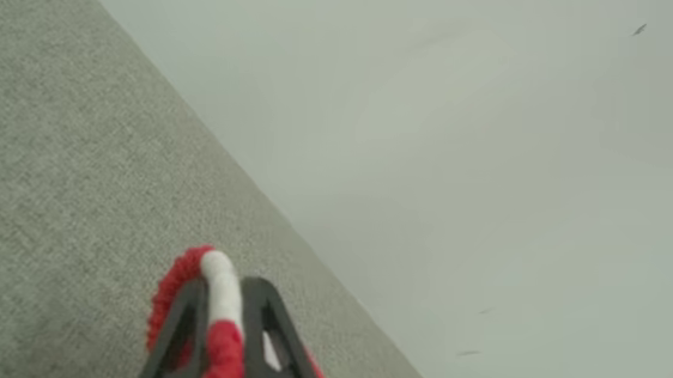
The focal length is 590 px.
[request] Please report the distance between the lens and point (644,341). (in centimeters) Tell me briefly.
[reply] That's 60.1 cm.
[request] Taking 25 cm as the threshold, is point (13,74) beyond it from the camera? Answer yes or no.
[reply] no
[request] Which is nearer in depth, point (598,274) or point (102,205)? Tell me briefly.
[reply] The closer one is point (102,205).
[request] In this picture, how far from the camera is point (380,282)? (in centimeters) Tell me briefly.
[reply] The depth is 55.1 cm.
